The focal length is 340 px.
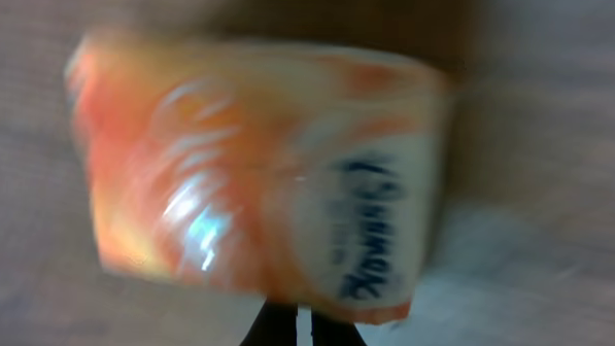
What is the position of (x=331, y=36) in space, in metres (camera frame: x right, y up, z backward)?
(0.005, 0.030, -0.074)

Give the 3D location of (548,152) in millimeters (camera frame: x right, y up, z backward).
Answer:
(52, 4, -71)

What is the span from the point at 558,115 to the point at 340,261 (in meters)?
0.054

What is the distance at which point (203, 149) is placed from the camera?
66 mm

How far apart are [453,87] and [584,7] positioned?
0.025m

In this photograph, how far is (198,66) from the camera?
6.5 cm

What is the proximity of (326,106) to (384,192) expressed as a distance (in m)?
0.020

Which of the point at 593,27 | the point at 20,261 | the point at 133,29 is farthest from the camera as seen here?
the point at 20,261

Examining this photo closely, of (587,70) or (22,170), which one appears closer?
(587,70)

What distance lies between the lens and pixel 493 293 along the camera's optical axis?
3.49 inches

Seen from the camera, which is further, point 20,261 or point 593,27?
point 20,261

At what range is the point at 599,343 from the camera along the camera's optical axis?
3.37 inches

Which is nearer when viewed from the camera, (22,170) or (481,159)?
(481,159)

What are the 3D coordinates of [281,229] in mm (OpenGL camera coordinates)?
(-5, -11, -67)

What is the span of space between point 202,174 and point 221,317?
0.262 ft

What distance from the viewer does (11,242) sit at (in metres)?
0.145

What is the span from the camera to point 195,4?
0.263 ft

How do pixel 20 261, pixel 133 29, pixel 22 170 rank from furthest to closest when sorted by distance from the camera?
pixel 20 261
pixel 22 170
pixel 133 29

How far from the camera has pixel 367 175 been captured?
0.064 m

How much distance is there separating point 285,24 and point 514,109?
0.175 ft

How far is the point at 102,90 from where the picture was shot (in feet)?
0.230

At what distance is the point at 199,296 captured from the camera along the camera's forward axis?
12.3 cm

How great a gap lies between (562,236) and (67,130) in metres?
0.145
